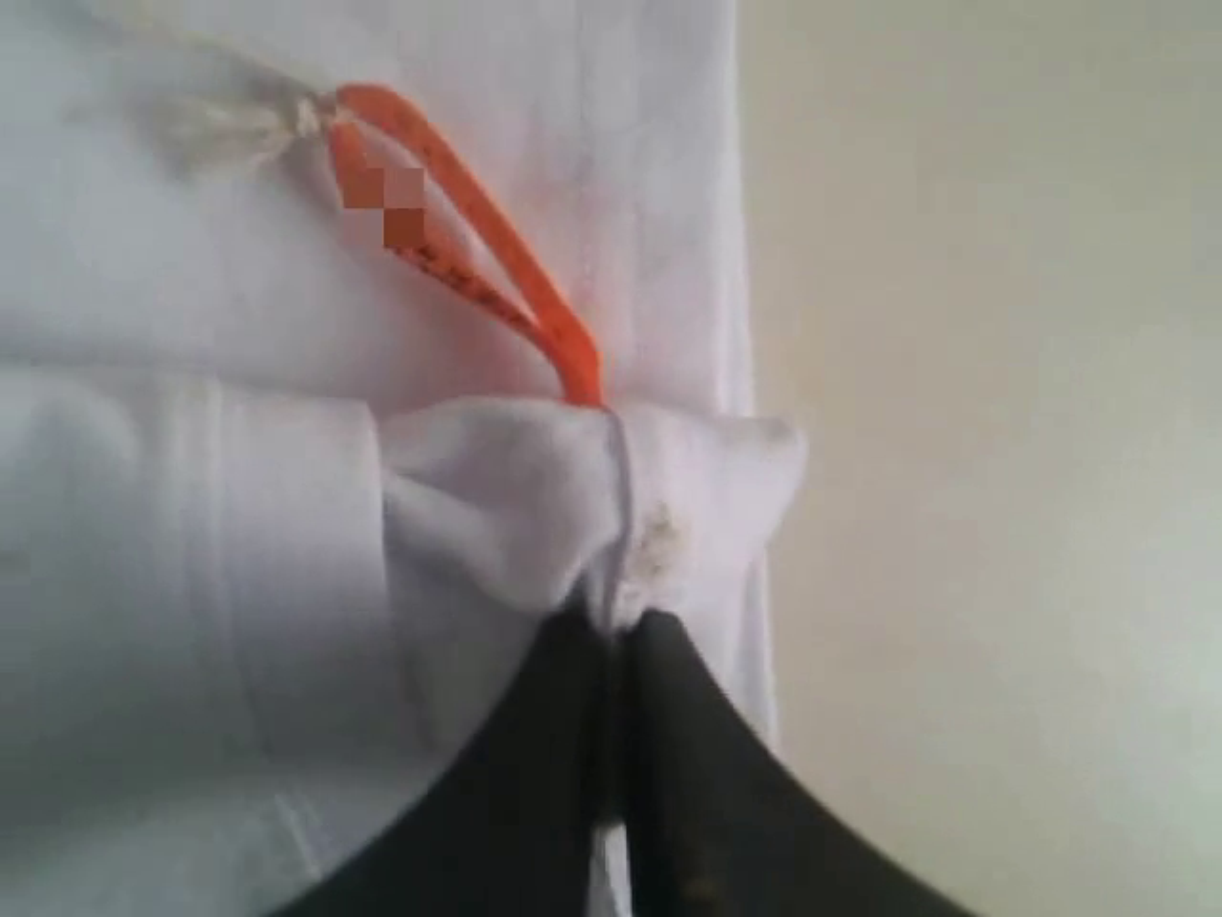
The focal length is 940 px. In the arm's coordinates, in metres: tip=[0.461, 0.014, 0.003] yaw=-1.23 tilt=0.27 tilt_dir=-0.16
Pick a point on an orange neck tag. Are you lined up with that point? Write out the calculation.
Orange neck tag: at (480, 237)
Going straight down, the gripper lands at: (586, 622)
Error right in the image ≈ -0.015 m
Error up in the image ≈ 0.055 m
Image right, in the arm's axes = (cos(yaw), sin(yaw)) = (cos(-1.23), sin(-1.23)) = (0.334, -0.942)
Image up, in the arm's axes = (-sin(yaw), cos(yaw)) = (0.942, 0.334)
Move = error right × image right + error up × image up = -0.015 × (0.334, -0.942) + 0.055 × (0.942, 0.334) = (0.047, 0.033) m
New position = tip + move = (0.461, 0.014) + (0.047, 0.033) = (0.508, 0.047) m
Distance to move = √(0.047² + 0.033²) = 0.057 m
Lined up (within 0.02 m)? 0.057 ≥ 0.02, so no
